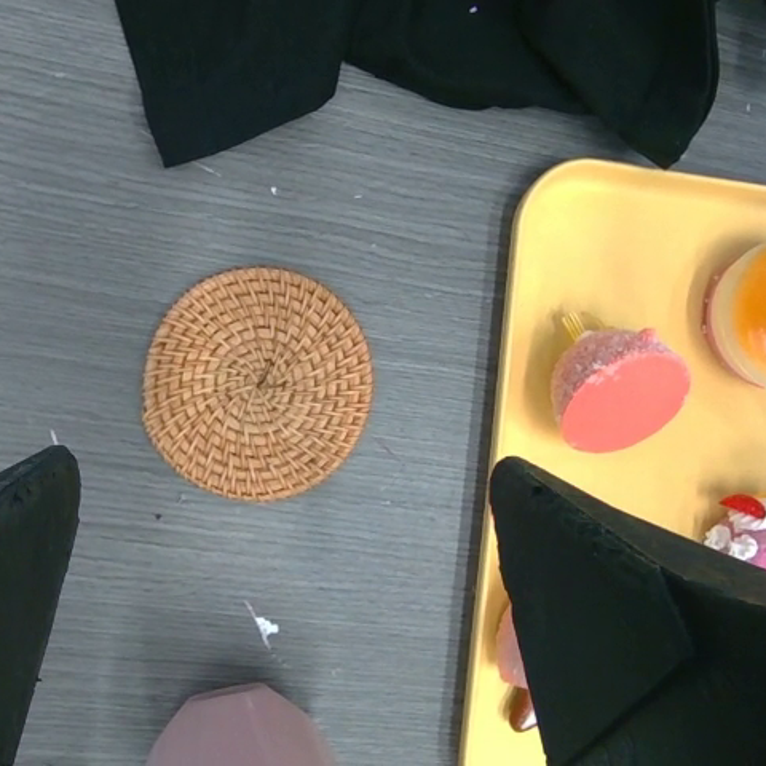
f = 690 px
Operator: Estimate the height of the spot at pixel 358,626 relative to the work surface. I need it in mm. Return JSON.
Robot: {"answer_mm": 0}
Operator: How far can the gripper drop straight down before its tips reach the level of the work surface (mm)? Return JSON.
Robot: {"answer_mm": 146}
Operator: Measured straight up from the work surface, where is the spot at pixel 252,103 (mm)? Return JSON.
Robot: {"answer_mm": 19}
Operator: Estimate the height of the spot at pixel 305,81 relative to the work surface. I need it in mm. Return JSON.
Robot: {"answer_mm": 21}
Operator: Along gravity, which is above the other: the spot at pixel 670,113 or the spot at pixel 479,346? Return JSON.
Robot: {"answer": "spot at pixel 670,113"}
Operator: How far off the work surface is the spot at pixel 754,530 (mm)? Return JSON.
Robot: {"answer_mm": 28}
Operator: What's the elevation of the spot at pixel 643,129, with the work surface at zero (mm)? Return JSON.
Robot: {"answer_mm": 26}
